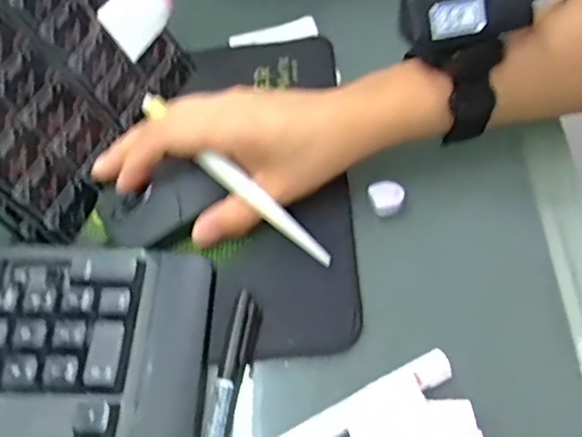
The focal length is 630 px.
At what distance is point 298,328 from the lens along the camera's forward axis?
35.0 centimetres

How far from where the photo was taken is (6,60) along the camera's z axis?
14.45 inches

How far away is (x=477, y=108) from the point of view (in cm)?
36.3

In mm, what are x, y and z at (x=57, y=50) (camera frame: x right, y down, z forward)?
(-140, -101, 391)

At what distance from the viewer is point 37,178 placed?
382mm

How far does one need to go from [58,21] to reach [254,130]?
5.61 inches

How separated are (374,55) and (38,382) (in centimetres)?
41.7

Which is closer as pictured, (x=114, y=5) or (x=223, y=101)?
(x=223, y=101)

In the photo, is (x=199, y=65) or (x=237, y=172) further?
(x=199, y=65)

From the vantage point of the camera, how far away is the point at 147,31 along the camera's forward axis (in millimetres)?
437

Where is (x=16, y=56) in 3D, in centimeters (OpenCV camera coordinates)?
(-15.5, -9.2, 37.2)

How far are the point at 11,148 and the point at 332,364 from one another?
0.217 meters

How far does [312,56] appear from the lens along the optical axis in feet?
1.600

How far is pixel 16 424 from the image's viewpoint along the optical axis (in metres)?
0.307

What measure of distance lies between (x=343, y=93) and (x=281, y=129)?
47 mm

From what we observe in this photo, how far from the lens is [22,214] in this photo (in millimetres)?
377

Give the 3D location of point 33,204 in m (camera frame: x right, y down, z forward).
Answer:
(-0.149, -0.008, 0.380)

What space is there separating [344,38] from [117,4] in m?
0.236

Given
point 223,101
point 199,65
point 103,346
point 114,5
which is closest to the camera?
point 103,346

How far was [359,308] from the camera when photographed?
1.163 feet

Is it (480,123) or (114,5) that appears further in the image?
(114,5)

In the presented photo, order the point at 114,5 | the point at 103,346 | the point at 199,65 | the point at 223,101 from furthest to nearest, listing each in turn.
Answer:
the point at 199,65 > the point at 114,5 > the point at 223,101 > the point at 103,346

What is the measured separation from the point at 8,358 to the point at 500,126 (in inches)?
12.18
